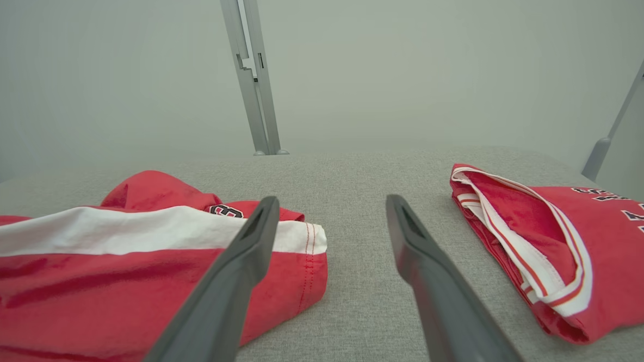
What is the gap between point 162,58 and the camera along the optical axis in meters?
0.672

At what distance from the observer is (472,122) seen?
73.7cm

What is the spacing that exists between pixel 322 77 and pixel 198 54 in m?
0.314

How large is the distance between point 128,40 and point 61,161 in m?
0.505

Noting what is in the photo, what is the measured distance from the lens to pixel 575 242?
220 millimetres

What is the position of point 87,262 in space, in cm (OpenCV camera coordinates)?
(-17.5, 6.1, 19.3)

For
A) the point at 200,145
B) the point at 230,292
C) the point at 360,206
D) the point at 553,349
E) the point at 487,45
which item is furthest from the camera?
the point at 200,145

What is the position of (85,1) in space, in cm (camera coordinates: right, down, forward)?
(-56.4, -42.8, 60.5)

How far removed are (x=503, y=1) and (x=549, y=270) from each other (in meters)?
0.652

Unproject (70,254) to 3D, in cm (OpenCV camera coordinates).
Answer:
(-19.3, 5.7, 19.8)

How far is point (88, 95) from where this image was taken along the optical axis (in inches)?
28.59

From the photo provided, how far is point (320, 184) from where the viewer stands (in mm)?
372

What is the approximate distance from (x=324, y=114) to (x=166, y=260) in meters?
0.614

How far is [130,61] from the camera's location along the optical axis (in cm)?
67.6

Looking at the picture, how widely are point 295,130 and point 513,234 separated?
0.612m

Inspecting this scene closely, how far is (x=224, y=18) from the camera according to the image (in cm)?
62.2

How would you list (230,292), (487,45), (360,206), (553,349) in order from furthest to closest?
1. (487,45)
2. (360,206)
3. (553,349)
4. (230,292)

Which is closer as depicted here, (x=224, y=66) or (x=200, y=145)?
(x=224, y=66)

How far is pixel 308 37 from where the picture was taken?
641 mm

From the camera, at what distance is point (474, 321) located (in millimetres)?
60

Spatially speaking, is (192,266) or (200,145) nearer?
(192,266)

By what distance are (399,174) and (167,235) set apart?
0.974 feet

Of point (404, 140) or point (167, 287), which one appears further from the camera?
point (404, 140)
